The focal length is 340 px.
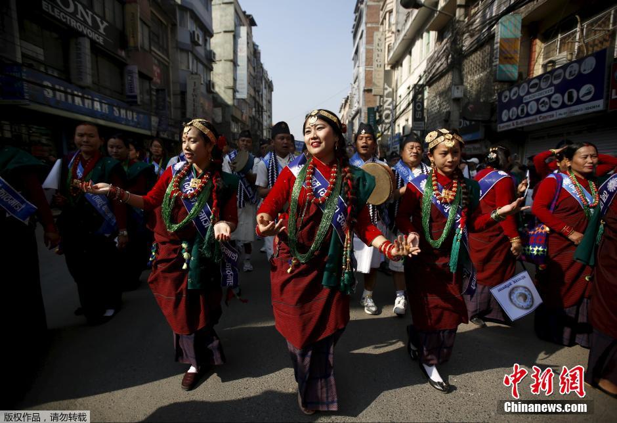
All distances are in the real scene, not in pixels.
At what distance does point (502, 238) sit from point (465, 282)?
984mm

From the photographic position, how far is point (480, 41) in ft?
42.1

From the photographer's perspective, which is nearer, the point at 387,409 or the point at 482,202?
the point at 387,409

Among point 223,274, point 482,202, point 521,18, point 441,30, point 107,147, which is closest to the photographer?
point 223,274

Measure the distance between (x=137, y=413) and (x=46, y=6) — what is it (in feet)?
43.6

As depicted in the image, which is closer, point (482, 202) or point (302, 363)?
point (302, 363)

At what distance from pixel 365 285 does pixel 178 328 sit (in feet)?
7.37

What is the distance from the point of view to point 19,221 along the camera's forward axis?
2672 millimetres

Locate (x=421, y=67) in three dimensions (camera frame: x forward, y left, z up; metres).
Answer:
(20.47, -6.77, 8.66)

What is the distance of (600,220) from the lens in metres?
2.68

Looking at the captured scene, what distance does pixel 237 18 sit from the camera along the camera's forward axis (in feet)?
124

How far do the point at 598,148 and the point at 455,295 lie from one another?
329 inches

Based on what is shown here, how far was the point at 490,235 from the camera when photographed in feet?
11.6

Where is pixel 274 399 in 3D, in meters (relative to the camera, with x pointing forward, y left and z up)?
(2.46, 0.24, -1.35)

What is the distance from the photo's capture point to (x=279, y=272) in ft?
7.36

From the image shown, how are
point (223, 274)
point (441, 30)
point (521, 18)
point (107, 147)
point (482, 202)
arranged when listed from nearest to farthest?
point (223, 274) → point (482, 202) → point (107, 147) → point (521, 18) → point (441, 30)

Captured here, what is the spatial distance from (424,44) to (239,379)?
72.0 feet

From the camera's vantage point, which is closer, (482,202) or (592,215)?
(592,215)

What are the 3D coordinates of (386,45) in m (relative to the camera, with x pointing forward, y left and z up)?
(28.89, -6.60, 14.06)

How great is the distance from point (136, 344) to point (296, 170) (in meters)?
2.36

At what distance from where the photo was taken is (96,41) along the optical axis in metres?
13.2

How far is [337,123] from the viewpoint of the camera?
2254 millimetres

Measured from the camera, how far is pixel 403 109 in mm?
24078
